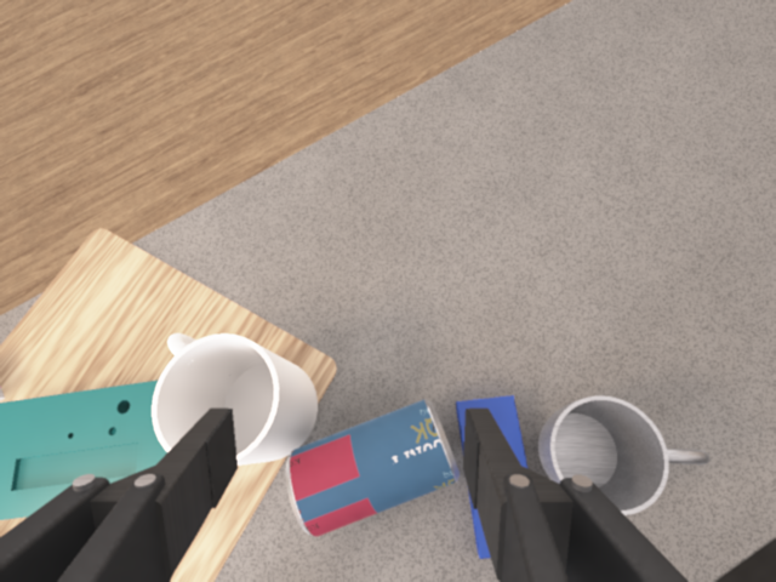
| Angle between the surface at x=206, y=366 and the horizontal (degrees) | 90 |
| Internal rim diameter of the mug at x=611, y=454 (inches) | 2.8 |
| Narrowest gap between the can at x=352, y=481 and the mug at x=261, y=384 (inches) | 0.2 |
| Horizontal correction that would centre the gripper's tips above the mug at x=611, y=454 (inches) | 5.8 |
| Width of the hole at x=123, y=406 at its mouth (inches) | 0.5 |
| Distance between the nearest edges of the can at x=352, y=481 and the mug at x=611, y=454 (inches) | 2.5 |
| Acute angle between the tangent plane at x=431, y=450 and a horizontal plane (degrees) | 8 |
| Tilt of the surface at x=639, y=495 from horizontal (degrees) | 88 |
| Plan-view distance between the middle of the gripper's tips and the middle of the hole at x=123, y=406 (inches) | 9.5 |
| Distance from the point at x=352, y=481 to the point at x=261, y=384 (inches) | 5.4 |
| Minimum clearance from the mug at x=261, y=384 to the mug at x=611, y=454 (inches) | 7.4 |
